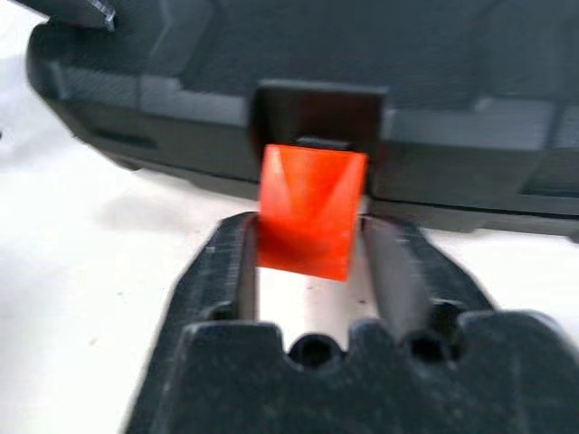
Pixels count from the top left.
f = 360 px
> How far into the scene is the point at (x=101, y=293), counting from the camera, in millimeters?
The camera is 136 mm from the point at (x=101, y=293).
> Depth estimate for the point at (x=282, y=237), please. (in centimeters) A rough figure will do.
Maybe 10 cm.
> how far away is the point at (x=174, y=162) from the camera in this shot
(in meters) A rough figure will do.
I'd estimate 0.13 m.
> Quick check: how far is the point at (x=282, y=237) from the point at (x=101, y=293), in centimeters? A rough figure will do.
8 cm
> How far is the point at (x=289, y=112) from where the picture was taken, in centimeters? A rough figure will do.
It's about 10 cm away.
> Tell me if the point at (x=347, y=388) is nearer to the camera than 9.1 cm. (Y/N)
Y
